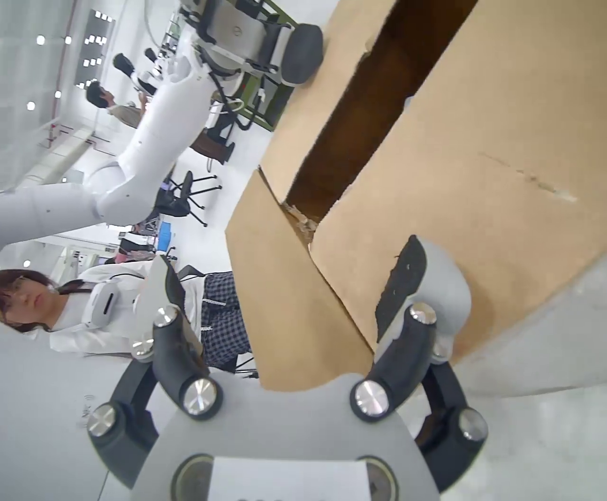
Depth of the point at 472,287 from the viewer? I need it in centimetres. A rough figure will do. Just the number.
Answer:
10
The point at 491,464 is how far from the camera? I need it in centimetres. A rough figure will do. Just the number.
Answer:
18
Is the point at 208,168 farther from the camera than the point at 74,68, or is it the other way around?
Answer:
point at 74,68
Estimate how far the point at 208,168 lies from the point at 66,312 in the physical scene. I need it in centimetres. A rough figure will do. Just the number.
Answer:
314
